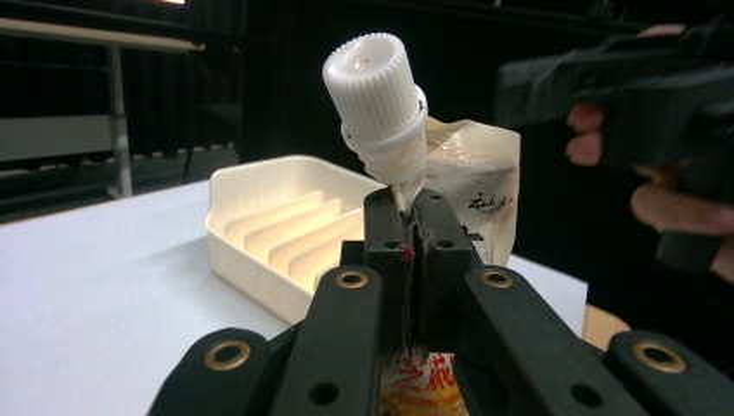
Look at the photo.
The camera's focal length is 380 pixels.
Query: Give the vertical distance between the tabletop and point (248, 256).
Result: 5.0 cm
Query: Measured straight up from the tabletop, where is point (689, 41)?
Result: 24.2 cm
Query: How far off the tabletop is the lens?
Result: 21.6 cm
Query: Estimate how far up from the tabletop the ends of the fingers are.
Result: 16.7 cm
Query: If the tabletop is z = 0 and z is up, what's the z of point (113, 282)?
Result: 0.0 cm
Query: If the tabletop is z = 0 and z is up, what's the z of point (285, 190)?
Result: 6.1 cm
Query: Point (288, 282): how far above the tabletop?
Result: 4.9 cm
